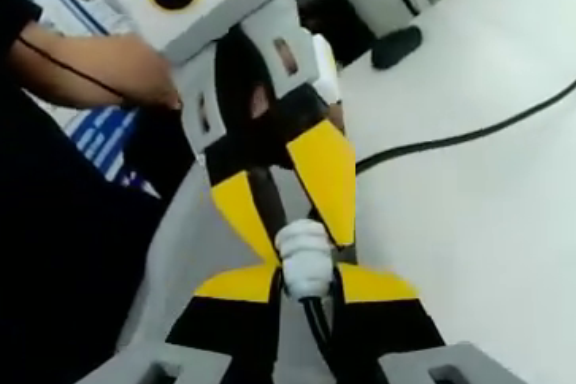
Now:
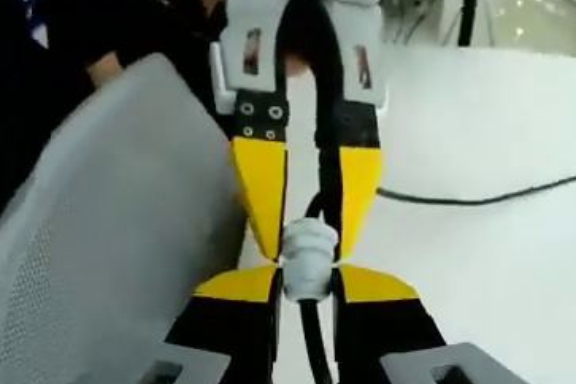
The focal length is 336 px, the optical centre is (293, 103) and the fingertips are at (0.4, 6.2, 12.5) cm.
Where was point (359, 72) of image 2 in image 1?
[284, 64]
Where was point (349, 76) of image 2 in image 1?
[278, 75]
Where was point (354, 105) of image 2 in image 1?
[288, 98]
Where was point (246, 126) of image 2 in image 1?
[217, 174]
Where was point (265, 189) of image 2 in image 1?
[244, 216]
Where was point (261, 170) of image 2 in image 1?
[236, 203]
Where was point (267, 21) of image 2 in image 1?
[205, 80]
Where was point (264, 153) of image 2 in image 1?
[233, 187]
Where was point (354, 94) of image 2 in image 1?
[285, 87]
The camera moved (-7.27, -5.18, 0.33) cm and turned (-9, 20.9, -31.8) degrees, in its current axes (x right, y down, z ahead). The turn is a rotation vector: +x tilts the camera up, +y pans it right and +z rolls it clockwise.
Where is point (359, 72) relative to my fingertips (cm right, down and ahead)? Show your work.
Same point in image 1: (284, 64)
Lens distortion: small
Corrected for the turn = (284, 64) rotated by (9, -20.9, 31.8) degrees = (199, -28)
Parallax in x = 199 - 359 = -160 px
Pixels from centre = 199 - 293 = -94 px
Depth = (focal length * move right - pixels from centre * move ahead) / parallax = (336 * (-7.27) - (-94) * 0.33) / (-160) = (-2442.72 - (-31.02)) / (-160) = -2411.7 / (-160) = 15.1 cm
Right of the camera = (x - centre x) * depth / focal length = (359 - 293) * 15.1 / 336 = 3.0 cm
Down from the camera = (y - centre y) * depth / focal length = (72 - 103) * 15.1 / 336 = -1.4 cm
From the fingertips = (right, down, depth) - fingertips = (3.0, -1.4, 15.1) - (0.4, 6.2, 12.5) = (2.6, -7.6, 2.6) cm
Between the fingers? no
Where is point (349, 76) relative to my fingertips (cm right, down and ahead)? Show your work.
Same point in image 1: (278, 75)
Lens distortion: small
Corrected for the turn = (278, 75) rotated by (9, -20.9, 31.8) degrees = (187, -21)
Parallax in x = 187 - 349 = -162 px
Pixels from centre = 187 - 293 = -106 px
Depth = (focal length * move right - pixels from centre * move ahead) / parallax = (336 * (-7.27) - (-106) * 0.33) / (-162) = (-2442.72 - (-34.98)) / (-162) = -2407.74 / (-162) = 14.9 cm
Right of the camera = (x - centre x) * depth / focal length = (349 - 293) * 14.9 / 336 = 2.5 cm
Down from the camera = (y - centre y) * depth / focal length = (76 - 103) * 14.9 / 336 = -1.2 cm
From the fingertips = (right, down, depth) - fingertips = (2.5, -1.2, 14.9) - (0.4, 6.2, 12.5) = (2.1, -7.4, 2.4) cm
Between the fingers? no
